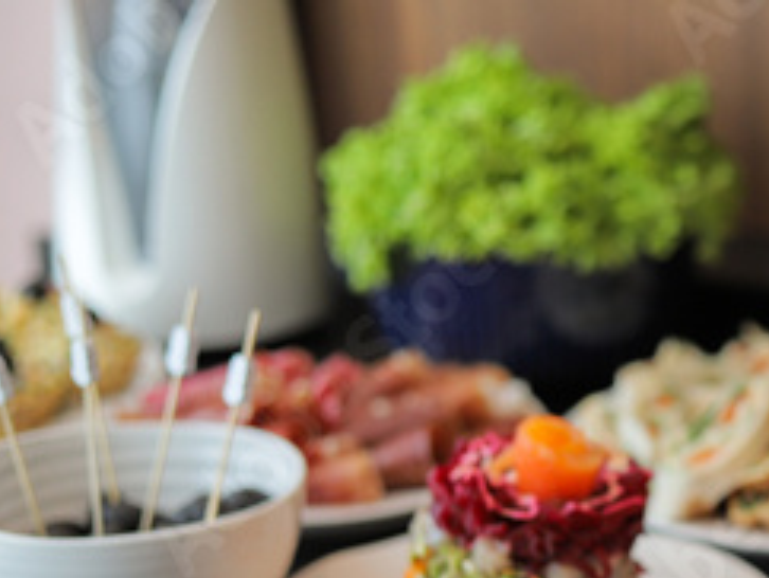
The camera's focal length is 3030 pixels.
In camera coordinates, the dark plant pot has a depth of 147 centimeters.
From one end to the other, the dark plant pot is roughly 15 centimeters.
